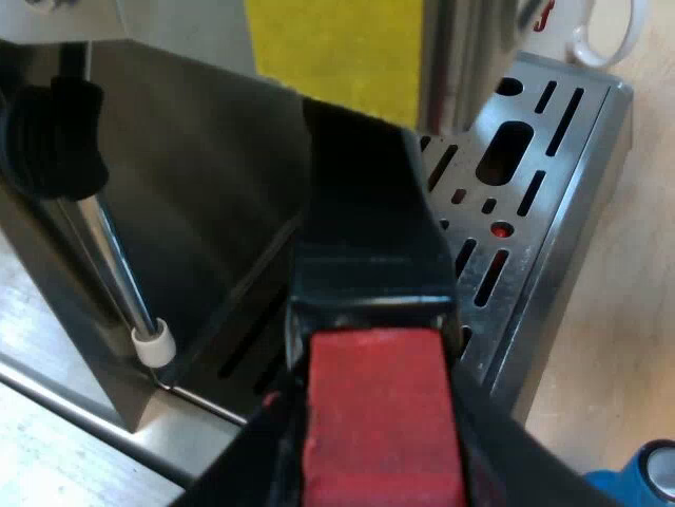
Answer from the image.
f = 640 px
dist the white mug at pixel x=578, y=45 to the red block at pixel x=380, y=412? No need to be exact.
Answer:
0.46 m
Which is the far one, the blue tamper at pixel x=643, y=481 or the black knob at pixel x=53, y=137?
Answer:
the blue tamper
How far does the slotted drip tray at pixel x=548, y=137 lie from the point of view of this shot? No need to be exact.
Answer:
0.35 m
Is the white mug at pixel x=578, y=45 or is point x=517, y=457 the farther one from the camera?
Answer:
the white mug at pixel x=578, y=45
please estimate depth for the red block at pixel x=380, y=412
No need to be exact.
Answer:
0.08 m
